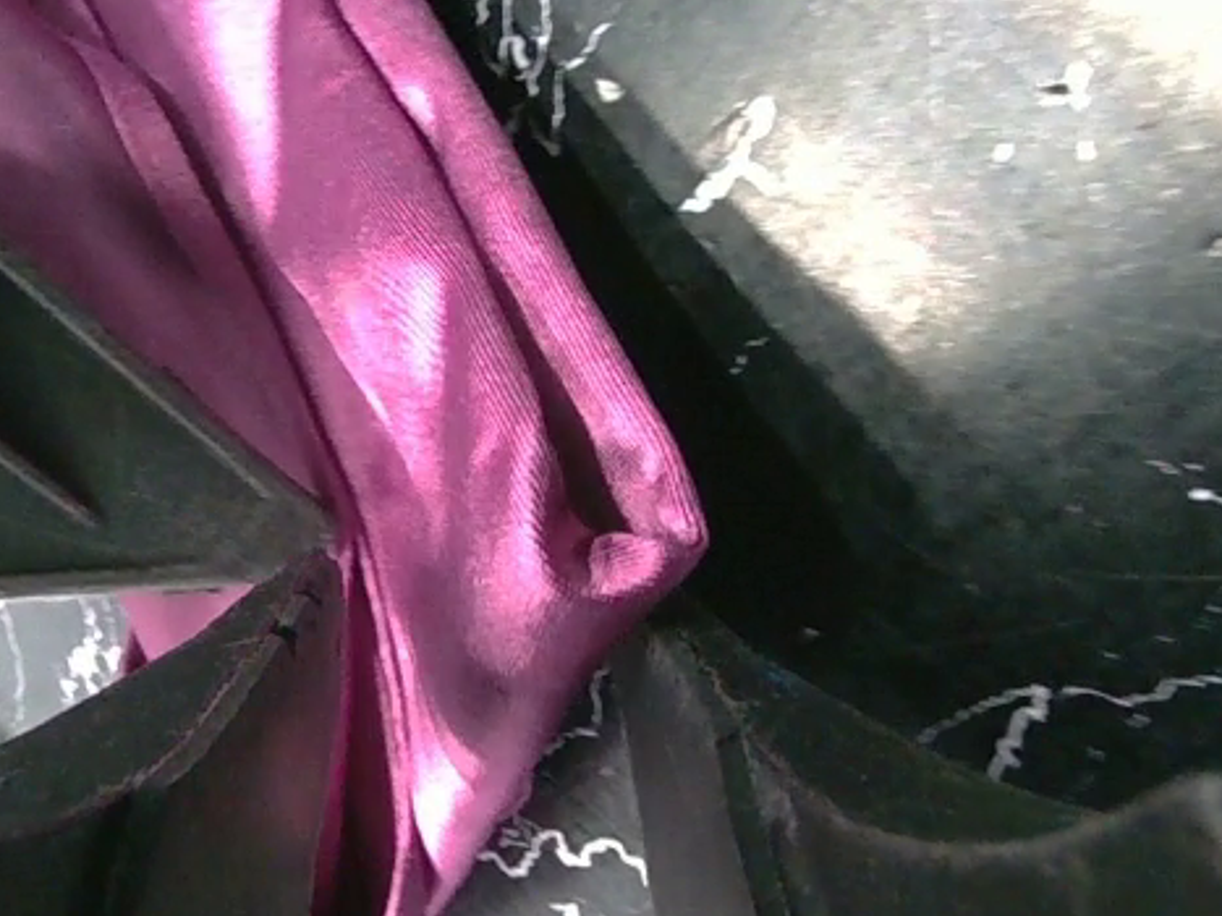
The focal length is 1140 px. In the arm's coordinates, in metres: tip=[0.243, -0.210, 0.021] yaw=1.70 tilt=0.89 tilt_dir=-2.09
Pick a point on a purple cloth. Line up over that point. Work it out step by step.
Purple cloth: at (137, 30)
Going straight down, the gripper lands at: (479, 574)
Offset right in the picture ≈ -0.078 m
Offset up in the picture ≈ 0.065 m
Picture right, in the arm's axes = (cos(yaw), sin(yaw)) = (cos(1.70), sin(1.70)) = (-0.129, 0.992)
Picture up, in the arm's axes = (-sin(yaw), cos(yaw)) = (-0.992, -0.129)
Move = offset right × picture right + offset up × picture up = -0.078 × (-0.129, 0.992) + 0.065 × (-0.992, -0.129) = (-0.054, -0.086) m
Target = tip + move = (0.243, -0.210) + (-0.054, -0.086) = (0.189, -0.296) m
Length of the move = √((-0.054)² + (-0.086)²) = 0.102 m
Already lined up (within 0.02 m)? 0.102 ≥ 0.02, so no
